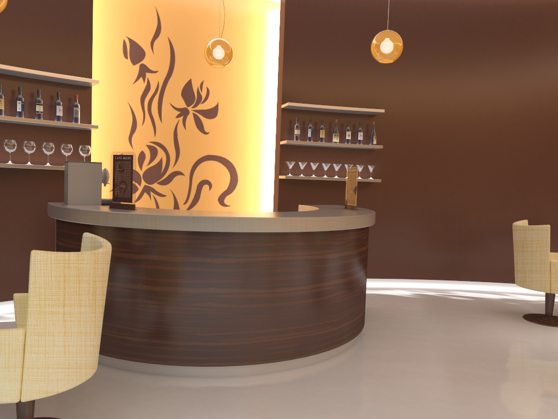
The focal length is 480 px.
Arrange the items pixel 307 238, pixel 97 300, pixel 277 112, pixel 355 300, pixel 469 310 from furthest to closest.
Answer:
pixel 277 112 → pixel 469 310 → pixel 355 300 → pixel 307 238 → pixel 97 300

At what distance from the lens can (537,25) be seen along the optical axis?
619cm

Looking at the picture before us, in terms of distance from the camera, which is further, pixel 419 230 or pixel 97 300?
pixel 419 230

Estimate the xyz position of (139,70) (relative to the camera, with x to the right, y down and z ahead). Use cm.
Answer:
(-172, -171, 594)

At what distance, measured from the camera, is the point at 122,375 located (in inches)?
128

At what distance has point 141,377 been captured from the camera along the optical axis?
323 centimetres

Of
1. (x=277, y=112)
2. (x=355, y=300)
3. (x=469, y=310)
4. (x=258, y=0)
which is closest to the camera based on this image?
(x=355, y=300)

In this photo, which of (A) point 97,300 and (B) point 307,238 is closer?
(A) point 97,300

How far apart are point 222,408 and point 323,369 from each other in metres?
0.92

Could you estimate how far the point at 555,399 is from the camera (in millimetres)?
3131

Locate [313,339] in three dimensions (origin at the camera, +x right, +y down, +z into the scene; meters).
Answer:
(0.25, 0.94, 3.51)

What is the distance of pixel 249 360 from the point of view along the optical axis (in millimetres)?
3285

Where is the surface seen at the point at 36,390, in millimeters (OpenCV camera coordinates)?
(-1061, 792, 2111)

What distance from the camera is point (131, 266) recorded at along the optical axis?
10.7 feet

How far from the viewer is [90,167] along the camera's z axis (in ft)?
12.4

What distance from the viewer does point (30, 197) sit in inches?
186

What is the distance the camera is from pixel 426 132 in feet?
20.8

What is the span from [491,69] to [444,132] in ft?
3.29

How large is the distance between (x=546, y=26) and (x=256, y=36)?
12.3 ft

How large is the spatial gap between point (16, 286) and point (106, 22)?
10.4ft

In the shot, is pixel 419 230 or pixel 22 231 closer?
pixel 22 231

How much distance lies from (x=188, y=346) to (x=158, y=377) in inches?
11.6

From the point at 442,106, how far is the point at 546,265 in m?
2.55
